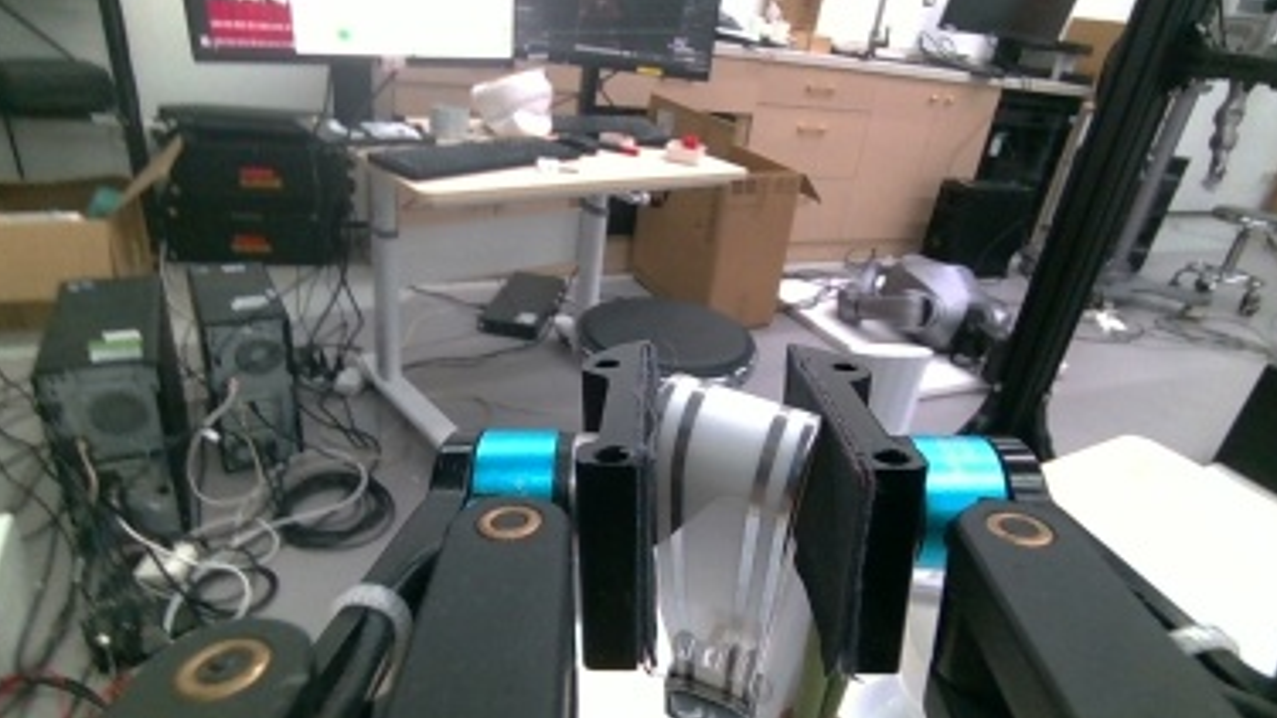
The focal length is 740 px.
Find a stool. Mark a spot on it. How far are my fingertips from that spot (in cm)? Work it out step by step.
Where the fingertips would meet: pixel (710, 423), depth ≈ 11.4 cm
Stool: pixel (699, 338), depth ≈ 128.8 cm
Forward = object depth - fingertip depth = 128.8 - 11.4 = 117.4 cm
Right of the fingertips ≈ 8.1 cm
Down from the fingertips ≈ -6.9 cm
Straight-line distance = √(forward² + right² + down²) = √(117.4² + 8.1² + (-6.9)²) = 117.9 cm
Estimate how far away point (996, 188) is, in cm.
312.2
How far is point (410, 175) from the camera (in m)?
1.284
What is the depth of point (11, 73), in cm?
214.3
